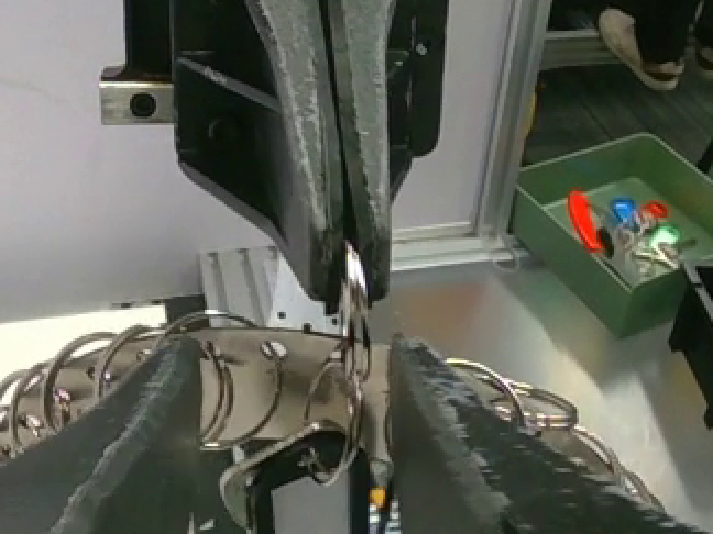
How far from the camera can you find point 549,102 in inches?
105.26

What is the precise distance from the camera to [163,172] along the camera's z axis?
2.788 feet

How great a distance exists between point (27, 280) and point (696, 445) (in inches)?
23.82

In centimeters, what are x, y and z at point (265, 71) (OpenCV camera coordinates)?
(-1.8, -3.8, 18.5)

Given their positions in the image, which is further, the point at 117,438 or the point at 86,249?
the point at 86,249

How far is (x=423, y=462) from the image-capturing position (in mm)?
94

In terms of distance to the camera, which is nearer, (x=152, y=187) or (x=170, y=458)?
(x=170, y=458)

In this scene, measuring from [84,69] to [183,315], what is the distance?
9.34 inches

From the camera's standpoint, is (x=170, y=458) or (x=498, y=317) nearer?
(x=170, y=458)

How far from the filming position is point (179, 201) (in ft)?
2.861

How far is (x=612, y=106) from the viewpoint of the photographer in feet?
8.756

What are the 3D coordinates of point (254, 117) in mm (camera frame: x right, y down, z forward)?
(-20, -29, 185)

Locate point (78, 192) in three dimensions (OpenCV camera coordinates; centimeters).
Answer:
(-24.9, -6.7, 83.9)

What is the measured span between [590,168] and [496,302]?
214mm

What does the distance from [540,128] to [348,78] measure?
247.7 centimetres

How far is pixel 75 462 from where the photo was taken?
92 millimetres

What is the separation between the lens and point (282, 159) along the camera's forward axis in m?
0.173

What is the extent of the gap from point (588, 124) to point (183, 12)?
2.498 metres

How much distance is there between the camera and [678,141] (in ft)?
8.310

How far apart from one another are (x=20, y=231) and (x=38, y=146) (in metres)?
0.092

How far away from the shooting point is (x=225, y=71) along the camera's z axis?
0.635 feet
